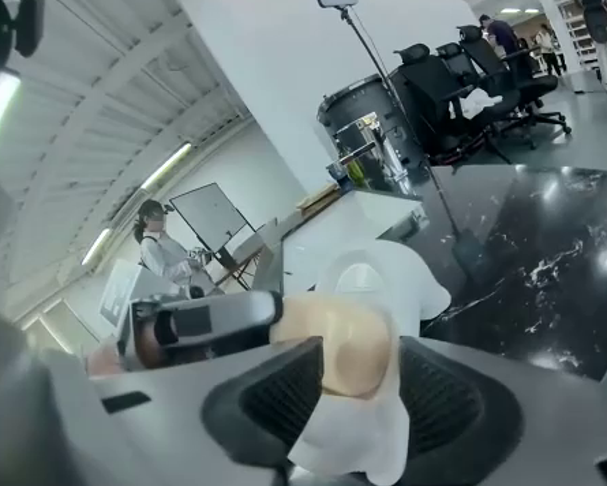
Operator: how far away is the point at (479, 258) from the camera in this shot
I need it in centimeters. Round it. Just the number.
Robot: 15
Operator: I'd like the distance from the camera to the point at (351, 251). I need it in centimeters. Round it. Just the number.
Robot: 17
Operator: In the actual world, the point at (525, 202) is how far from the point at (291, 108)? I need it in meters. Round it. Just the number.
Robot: 1.49
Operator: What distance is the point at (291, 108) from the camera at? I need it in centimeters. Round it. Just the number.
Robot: 129
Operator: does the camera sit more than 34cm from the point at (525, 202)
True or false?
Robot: False.
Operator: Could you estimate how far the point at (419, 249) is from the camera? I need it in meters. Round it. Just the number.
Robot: 0.23
